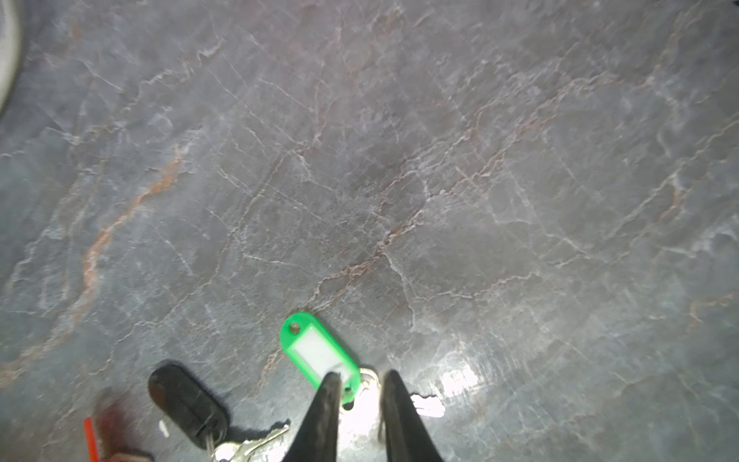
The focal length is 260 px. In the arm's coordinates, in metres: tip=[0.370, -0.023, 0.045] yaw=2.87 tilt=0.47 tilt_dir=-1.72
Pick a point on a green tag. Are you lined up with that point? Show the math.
Green tag: at (311, 349)
Spot straight below the gripper: (367, 336)
Error right in the picture ≈ -0.028 m
Error up in the picture ≈ -0.006 m
Picture right, in the arm's axes = (cos(yaw), sin(yaw)) = (cos(2.87), sin(2.87)) = (-0.963, 0.268)
Picture up, in the arm's axes = (-sin(yaw), cos(yaw)) = (-0.268, -0.963)
Move = error right · picture right + error up · picture up = -0.028 · (-0.963, 0.268) + (-0.006) · (-0.268, -0.963) = (0.029, -0.002) m
New position = tip + move = (0.370, -0.023) + (0.029, -0.002) = (0.399, -0.025) m
Distance to move = √(0.029² + (-0.002)²) = 0.029 m
Lined up (within 0.02 m)? 0.029 ≥ 0.02, so no
